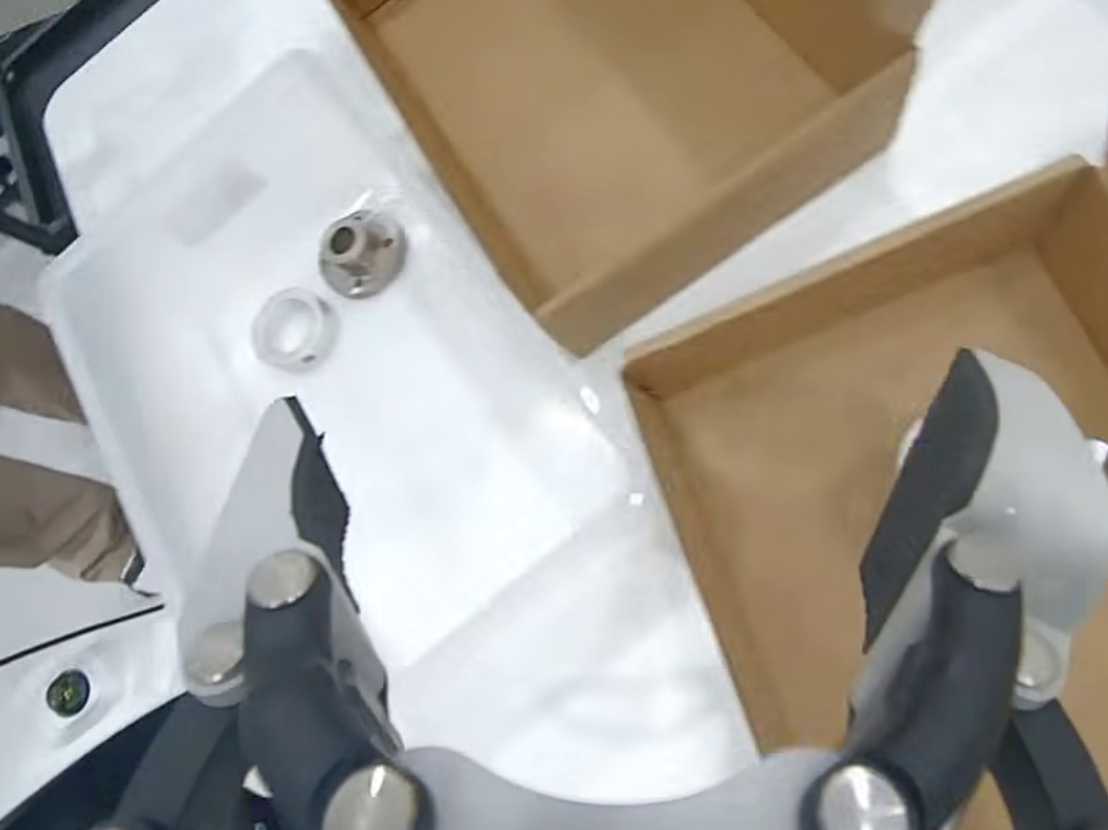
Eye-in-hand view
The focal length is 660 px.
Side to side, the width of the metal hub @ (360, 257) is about 50 millimeters.
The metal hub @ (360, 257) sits 385 millimeters from the camera.
